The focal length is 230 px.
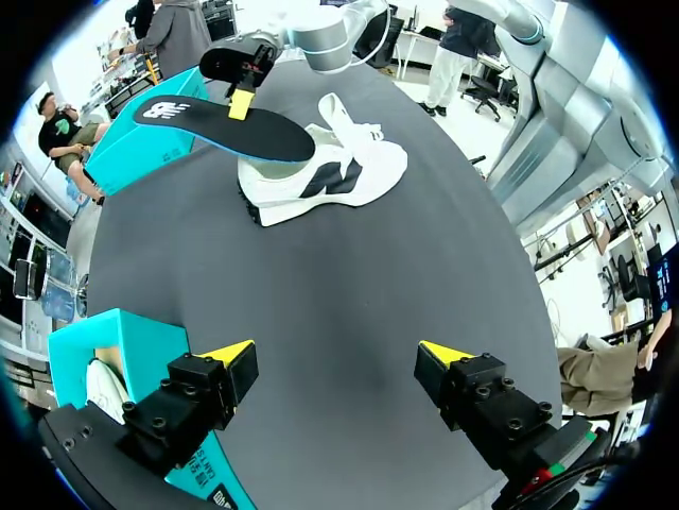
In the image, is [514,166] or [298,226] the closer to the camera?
[298,226]

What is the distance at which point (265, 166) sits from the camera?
0.915ft

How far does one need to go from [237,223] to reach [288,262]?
0.380ft

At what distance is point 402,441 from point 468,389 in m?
0.273

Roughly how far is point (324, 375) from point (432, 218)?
31.1cm

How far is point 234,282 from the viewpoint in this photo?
306 millimetres

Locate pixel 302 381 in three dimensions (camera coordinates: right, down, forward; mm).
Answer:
(-46, 159, 261)

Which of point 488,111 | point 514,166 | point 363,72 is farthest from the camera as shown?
point 488,111

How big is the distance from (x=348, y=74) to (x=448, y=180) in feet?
1.870

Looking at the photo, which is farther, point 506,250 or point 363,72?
point 363,72

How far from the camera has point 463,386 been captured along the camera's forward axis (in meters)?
0.065

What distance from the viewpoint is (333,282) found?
31.6cm

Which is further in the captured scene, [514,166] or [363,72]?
[363,72]

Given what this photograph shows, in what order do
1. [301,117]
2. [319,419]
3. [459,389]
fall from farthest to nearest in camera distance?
[301,117]
[319,419]
[459,389]

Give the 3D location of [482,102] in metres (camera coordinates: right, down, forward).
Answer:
(2.001, -2.185, 2.034)

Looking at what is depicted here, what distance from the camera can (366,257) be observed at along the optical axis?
334mm

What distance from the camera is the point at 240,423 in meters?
0.228

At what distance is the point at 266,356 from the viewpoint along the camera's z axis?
0.888 feet

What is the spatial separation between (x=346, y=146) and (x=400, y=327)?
266mm

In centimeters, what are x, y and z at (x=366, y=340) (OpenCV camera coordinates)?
(3.9, 10.8, 28.8)

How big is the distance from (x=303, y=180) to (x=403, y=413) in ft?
1.158

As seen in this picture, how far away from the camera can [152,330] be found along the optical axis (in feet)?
0.628

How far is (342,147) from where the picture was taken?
28.8 centimetres
